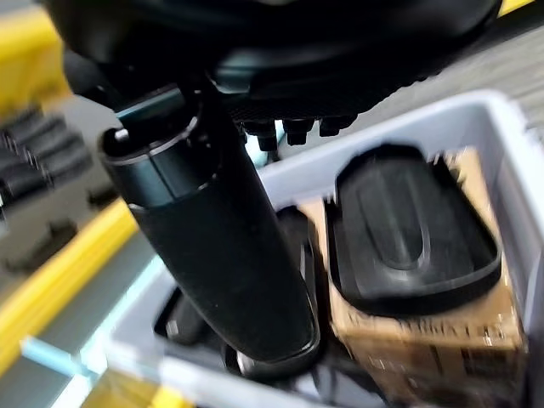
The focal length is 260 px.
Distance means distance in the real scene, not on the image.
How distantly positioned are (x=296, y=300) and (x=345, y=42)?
0.07 m

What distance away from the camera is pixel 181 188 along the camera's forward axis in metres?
0.05

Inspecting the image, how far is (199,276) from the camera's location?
66mm

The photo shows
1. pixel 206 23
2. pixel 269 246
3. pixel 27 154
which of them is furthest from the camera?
pixel 27 154

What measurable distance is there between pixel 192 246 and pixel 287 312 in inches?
1.53

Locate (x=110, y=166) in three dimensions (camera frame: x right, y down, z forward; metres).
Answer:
(-0.033, -0.009, 0.053)

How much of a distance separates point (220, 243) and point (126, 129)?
32 mm

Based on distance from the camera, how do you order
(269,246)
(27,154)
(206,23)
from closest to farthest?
(206,23) → (269,246) → (27,154)

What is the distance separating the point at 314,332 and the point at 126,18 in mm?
104

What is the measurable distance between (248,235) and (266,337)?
0.04m

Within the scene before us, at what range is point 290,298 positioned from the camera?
0.08m

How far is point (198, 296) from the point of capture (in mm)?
71

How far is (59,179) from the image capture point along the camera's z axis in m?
0.23

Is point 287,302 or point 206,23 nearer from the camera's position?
point 206,23

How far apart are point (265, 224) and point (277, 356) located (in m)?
0.05

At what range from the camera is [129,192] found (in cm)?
5.5

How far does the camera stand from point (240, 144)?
0.202ft

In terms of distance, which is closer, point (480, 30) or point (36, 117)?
point (480, 30)

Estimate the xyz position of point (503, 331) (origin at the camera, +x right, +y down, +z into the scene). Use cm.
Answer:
(15.8, 8.0, 16.9)

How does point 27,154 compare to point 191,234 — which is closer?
point 191,234

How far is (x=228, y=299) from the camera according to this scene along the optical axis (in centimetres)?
7.1

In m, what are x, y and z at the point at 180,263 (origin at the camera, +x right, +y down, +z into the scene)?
(-0.022, 0.013, 0.064)

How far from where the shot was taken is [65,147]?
0.23 m
